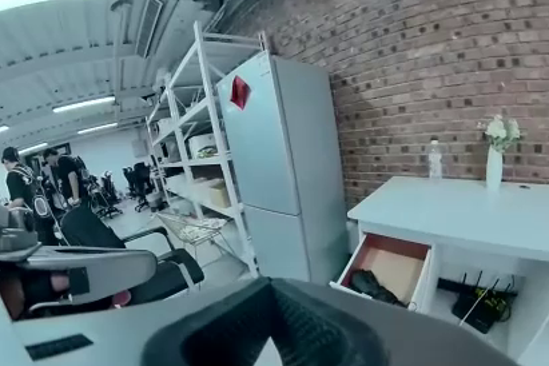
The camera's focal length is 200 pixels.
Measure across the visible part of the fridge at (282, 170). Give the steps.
Real span ≈ 68.6 cm
Endpoints: (236, 179), (340, 159)
Apparent span = √((340 − 236)² + (179 − 159)²) = 106 px
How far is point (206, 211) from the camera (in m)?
2.29
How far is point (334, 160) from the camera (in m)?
1.27
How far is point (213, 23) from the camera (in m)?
1.84
